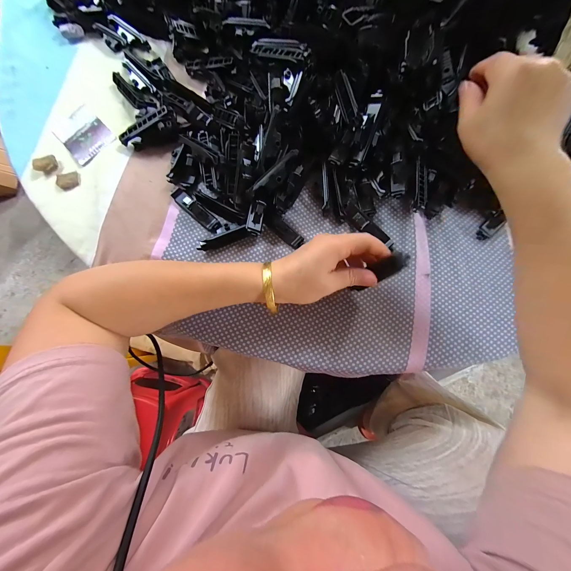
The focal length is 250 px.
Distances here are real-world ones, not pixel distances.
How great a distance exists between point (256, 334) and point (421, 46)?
38.5 cm

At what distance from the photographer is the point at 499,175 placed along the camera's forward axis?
0.211m

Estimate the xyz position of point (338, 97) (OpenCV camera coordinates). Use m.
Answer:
(0.063, -0.226, 0.294)

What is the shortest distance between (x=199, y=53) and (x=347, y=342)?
48.1 cm

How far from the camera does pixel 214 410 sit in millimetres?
371

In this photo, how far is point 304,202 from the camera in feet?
1.051

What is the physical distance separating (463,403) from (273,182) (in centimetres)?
43.0

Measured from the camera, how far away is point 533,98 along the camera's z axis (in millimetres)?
194

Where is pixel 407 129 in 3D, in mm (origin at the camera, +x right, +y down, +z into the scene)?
(149, -190, 299)

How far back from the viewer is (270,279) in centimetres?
23.3

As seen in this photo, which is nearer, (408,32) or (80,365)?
(80,365)

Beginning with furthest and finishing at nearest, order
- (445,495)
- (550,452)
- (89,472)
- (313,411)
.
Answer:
1. (313,411)
2. (445,495)
3. (550,452)
4. (89,472)

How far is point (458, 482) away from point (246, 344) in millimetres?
289

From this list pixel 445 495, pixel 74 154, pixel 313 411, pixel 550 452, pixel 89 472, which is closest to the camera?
pixel 89 472

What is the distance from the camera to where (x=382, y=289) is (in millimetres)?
294

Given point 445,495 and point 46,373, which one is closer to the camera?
point 46,373

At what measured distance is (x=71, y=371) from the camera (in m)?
0.193

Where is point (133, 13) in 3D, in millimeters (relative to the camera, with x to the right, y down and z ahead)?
(-237, -423, 382)

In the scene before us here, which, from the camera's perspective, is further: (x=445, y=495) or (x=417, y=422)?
(x=417, y=422)

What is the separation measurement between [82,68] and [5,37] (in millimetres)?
138

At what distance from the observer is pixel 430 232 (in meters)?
0.310

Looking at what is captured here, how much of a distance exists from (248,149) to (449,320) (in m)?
0.307

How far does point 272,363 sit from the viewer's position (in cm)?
32.6
